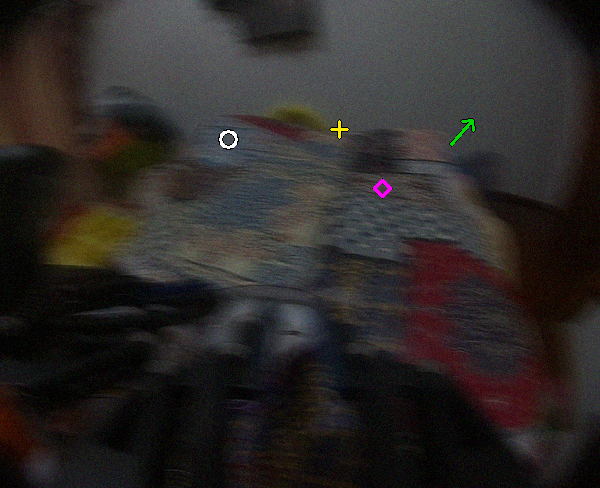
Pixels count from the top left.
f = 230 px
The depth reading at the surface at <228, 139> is 21 in.
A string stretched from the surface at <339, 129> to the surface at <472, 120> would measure 32 in.
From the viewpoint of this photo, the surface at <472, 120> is 33 in away.
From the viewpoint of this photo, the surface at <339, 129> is 46 in away.
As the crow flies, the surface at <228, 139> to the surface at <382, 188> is 16 in.
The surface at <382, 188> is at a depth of 17 in.
